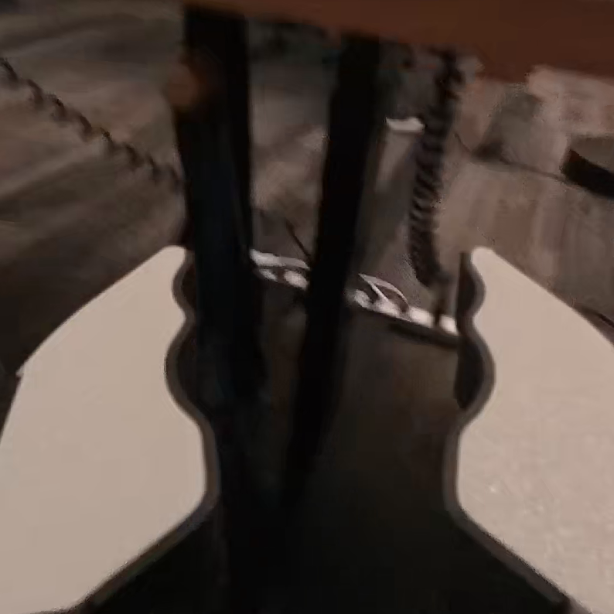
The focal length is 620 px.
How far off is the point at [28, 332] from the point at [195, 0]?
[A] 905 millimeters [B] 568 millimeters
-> [A]
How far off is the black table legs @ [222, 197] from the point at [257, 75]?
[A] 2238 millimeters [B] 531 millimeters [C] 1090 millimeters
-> [A]
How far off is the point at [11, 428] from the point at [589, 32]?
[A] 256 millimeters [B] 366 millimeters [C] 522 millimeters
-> [A]
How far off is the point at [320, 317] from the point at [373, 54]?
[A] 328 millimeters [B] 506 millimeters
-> [A]
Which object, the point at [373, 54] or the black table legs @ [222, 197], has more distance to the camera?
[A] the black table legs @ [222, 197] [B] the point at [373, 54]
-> [B]
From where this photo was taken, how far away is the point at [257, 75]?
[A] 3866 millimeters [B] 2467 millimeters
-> [B]
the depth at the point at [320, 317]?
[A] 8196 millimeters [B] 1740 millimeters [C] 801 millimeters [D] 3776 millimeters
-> [C]
